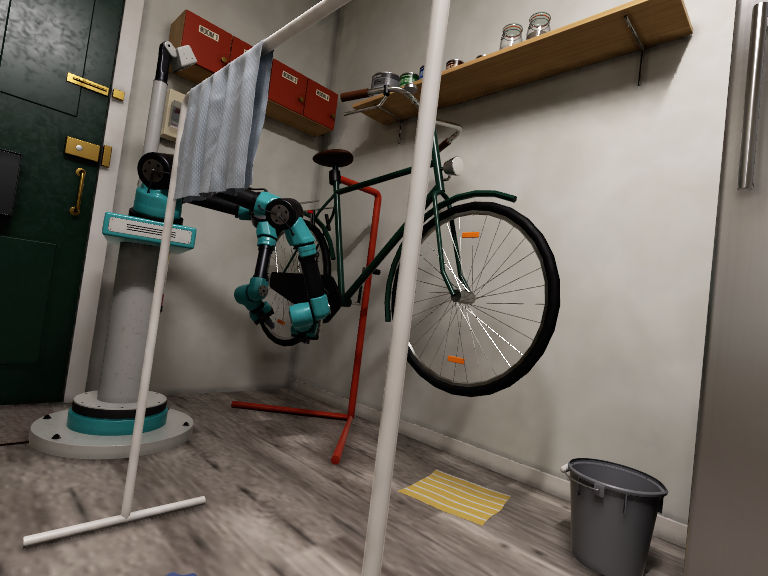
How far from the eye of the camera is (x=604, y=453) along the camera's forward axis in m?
1.515

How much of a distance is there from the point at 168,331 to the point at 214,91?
1713 millimetres

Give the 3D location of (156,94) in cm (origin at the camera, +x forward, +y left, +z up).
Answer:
(170.0, 89.9, 76.5)

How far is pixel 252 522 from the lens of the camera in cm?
116.4

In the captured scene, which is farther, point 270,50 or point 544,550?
point 544,550

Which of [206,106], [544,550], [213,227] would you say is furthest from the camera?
[213,227]

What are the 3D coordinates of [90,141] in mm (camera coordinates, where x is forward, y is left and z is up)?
(1995, 1361, 679)

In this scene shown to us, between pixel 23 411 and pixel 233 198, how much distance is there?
1295 mm

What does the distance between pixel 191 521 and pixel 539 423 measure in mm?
1249

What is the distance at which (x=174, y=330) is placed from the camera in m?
2.341

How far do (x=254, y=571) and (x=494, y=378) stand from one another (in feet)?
2.750

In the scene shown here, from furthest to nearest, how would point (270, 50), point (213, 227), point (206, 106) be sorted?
point (213, 227)
point (206, 106)
point (270, 50)

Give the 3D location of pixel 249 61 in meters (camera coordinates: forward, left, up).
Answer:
(0.853, 0.267, 0.449)

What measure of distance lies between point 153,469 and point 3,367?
3.240ft

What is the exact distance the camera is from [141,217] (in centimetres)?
151.2

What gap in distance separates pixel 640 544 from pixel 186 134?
1539mm

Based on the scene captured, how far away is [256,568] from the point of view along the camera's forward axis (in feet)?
3.193

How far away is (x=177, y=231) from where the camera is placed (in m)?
1.556

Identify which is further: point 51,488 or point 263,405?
point 263,405

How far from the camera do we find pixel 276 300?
2.775 m

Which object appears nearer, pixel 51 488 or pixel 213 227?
pixel 51 488

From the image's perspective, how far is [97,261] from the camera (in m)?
2.029

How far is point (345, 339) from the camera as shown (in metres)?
2.549
